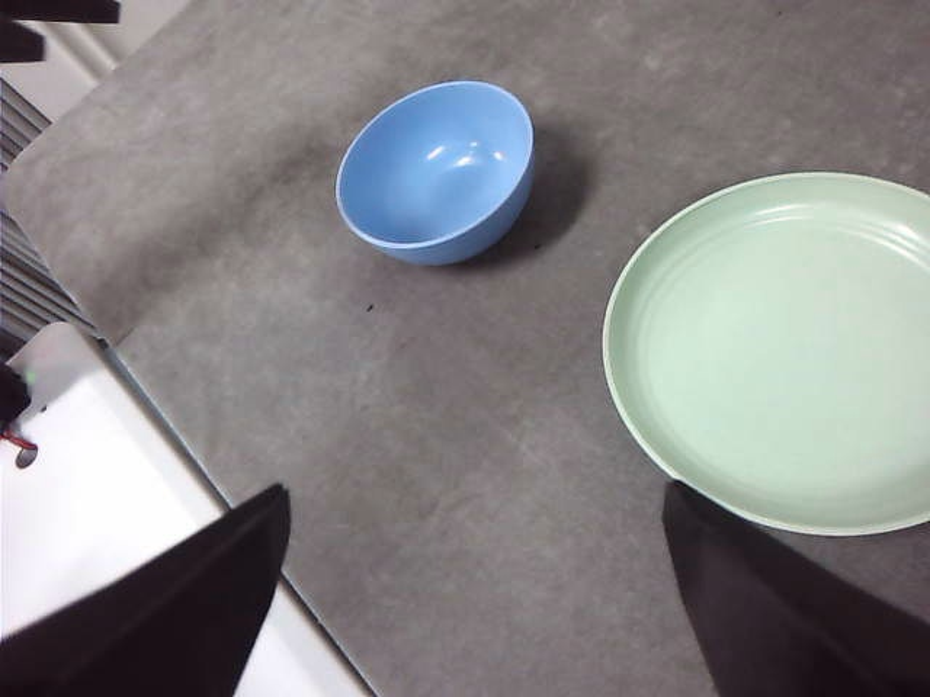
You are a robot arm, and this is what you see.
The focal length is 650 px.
Which is closer to the end-of-arm tool, the green plate at (766, 325) or the blue bowl at (433, 180)?
1. the green plate 2. the blue bowl
1. the green plate
